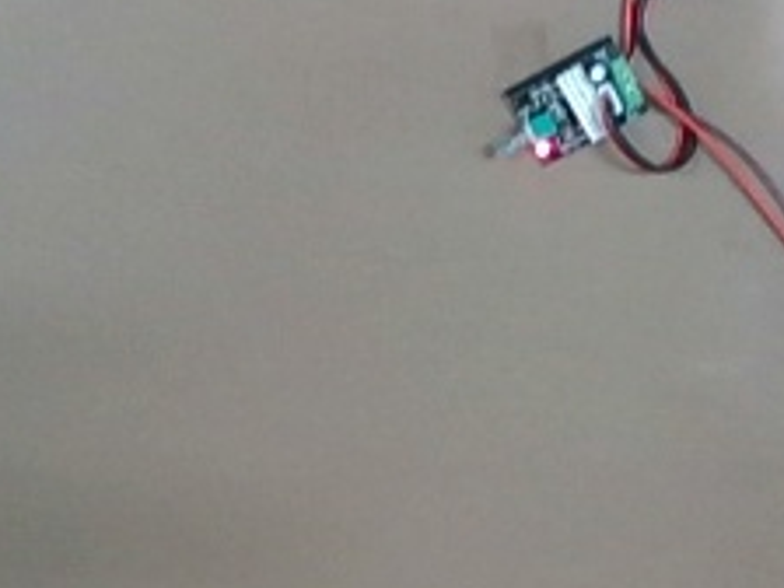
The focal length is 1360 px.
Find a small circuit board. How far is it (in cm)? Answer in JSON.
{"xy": [565, 110], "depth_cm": 55.2}
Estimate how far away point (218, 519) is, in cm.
56.7
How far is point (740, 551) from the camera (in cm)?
58.3
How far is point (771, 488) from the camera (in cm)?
58.1
